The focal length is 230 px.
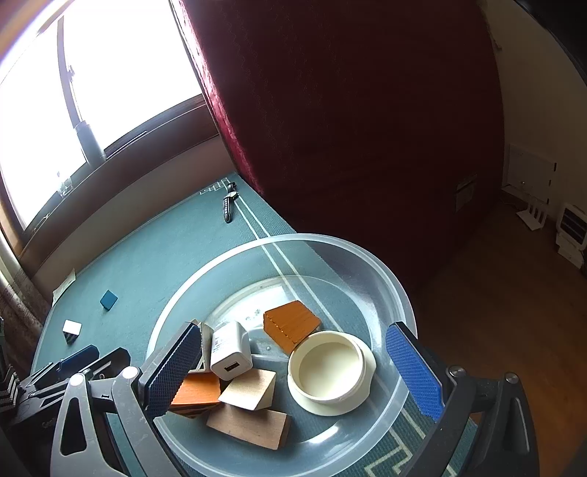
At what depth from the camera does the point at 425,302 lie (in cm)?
86.8

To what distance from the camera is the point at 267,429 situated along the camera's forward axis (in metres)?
0.118

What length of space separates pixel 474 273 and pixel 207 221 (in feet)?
3.837

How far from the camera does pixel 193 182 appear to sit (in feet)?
1.998

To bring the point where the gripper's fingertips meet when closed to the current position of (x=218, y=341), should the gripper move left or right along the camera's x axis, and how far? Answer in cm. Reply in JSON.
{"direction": "left", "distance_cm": 6.2}

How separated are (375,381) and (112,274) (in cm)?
52.9

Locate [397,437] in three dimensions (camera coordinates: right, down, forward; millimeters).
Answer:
(66, 116, 101)

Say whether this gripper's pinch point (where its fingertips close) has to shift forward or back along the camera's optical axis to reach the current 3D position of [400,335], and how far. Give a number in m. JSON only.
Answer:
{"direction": "back", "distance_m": 0.035}

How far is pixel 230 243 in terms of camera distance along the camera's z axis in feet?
1.052

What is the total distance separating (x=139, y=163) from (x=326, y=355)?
699mm

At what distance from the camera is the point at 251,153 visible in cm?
41.2

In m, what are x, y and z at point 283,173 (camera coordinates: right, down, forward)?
(-0.024, -0.178, 0.451)

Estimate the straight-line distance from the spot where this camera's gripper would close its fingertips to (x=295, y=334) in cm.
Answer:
2.0

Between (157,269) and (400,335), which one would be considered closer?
(400,335)

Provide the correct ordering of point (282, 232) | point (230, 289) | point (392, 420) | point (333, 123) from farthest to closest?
1. point (333, 123)
2. point (282, 232)
3. point (230, 289)
4. point (392, 420)

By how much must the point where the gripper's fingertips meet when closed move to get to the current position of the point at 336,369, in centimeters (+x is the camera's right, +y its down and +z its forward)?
(2.7, 3.9, 1.0)

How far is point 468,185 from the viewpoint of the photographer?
0.777 m

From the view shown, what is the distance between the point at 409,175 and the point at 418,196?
9.5 cm

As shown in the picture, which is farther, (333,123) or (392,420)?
(333,123)

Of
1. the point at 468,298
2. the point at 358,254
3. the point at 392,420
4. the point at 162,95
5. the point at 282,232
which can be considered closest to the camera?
the point at 392,420

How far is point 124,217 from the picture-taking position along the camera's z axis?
1.825 ft

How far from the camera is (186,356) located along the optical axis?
9.1cm

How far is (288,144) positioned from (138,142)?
1.513ft

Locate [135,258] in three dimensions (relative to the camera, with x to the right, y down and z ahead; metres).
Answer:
(-0.345, -0.001, 0.399)

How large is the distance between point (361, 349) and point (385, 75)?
62.3 cm

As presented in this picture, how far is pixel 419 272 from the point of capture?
33.75 inches

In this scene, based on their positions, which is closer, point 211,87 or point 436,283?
point 211,87
